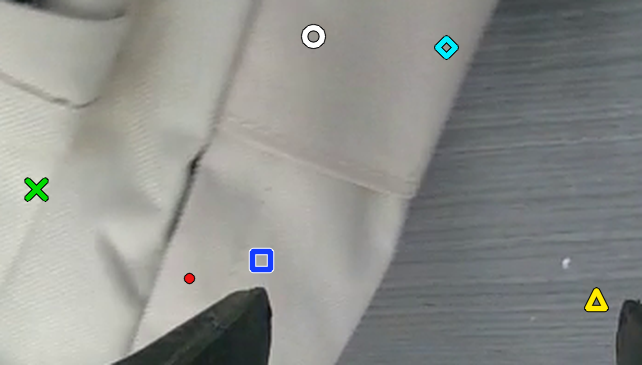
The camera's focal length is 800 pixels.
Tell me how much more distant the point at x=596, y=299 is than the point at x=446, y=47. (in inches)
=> 2.6 inches
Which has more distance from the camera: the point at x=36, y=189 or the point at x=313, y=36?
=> the point at x=36, y=189
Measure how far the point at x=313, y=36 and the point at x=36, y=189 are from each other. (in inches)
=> 3.2 inches
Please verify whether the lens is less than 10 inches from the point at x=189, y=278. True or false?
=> true
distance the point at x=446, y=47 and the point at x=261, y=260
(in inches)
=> 2.6 inches
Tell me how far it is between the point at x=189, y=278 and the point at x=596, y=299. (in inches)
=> 4.9 inches
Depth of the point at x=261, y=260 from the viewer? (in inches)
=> 7.7 inches
